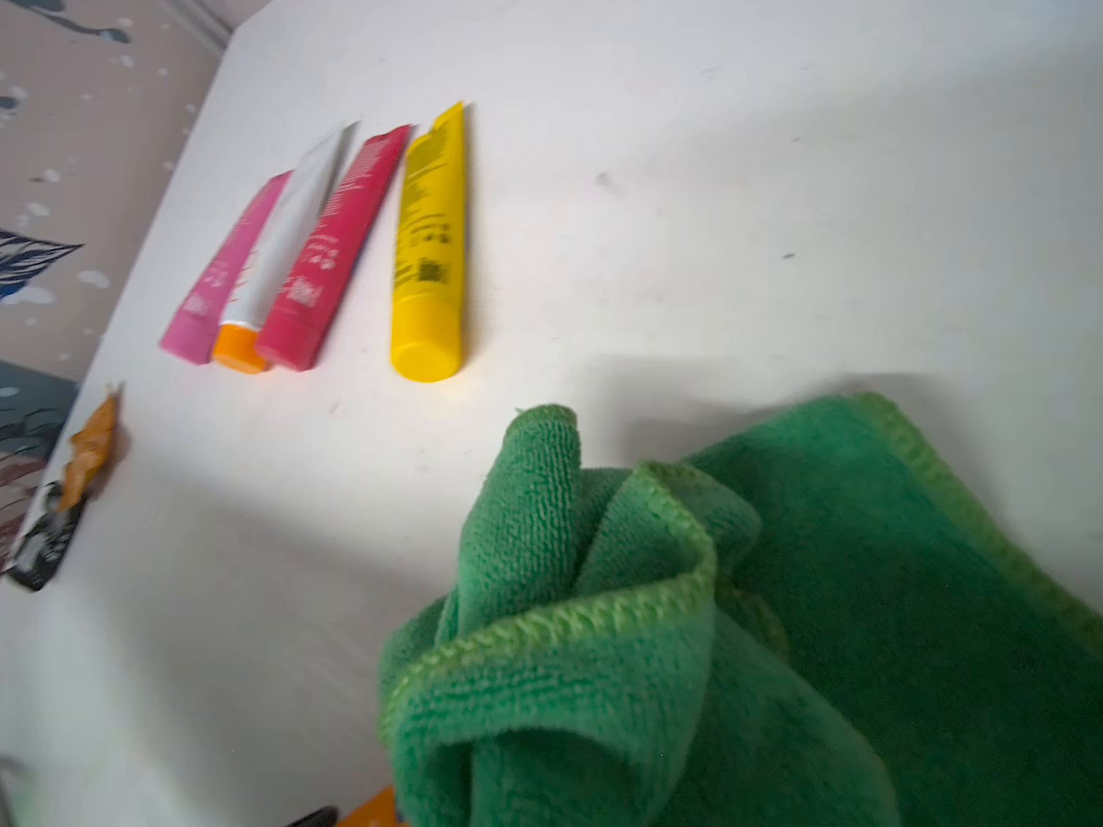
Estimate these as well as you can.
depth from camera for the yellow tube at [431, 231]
Approximately 197 millimetres.
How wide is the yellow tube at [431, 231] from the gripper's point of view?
I'd say 29 millimetres.
